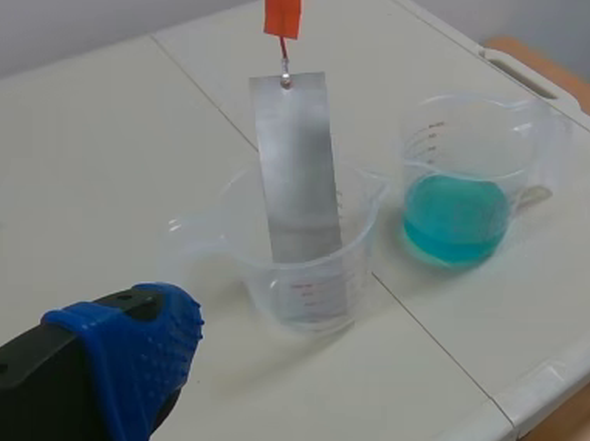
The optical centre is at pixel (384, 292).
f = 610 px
What are the camera-frame x, y, z coordinates of the blue solution, in cm? The axes are x right, y down, z forward. -> (4.8, -5.1, 40.7)
